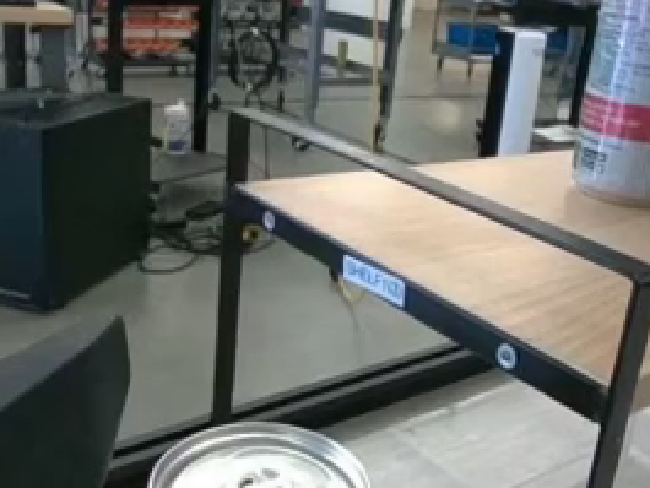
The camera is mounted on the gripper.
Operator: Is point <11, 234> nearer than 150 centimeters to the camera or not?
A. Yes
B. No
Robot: B
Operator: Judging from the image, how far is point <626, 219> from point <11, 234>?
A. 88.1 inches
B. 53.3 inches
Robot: A
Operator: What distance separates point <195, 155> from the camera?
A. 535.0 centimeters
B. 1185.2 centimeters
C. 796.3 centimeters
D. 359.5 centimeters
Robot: D
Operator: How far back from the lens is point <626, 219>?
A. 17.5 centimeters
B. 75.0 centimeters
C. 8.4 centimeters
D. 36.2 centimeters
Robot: D
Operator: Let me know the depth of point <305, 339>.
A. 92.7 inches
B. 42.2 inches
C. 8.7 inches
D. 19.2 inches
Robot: A
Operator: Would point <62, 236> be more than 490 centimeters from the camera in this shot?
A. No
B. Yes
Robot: A
